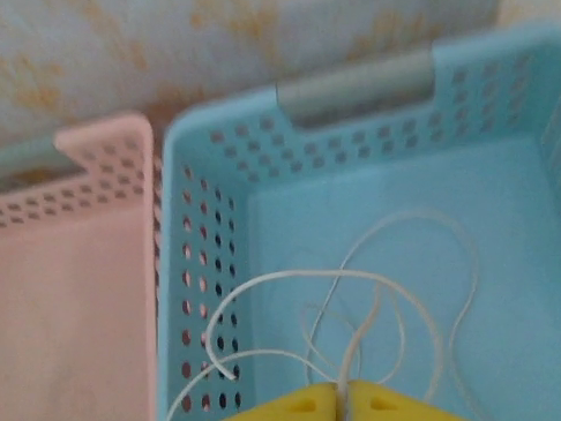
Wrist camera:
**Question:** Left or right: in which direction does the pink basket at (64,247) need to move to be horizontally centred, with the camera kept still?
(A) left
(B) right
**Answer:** B

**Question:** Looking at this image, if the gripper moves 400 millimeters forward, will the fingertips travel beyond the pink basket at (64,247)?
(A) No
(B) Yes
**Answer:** B

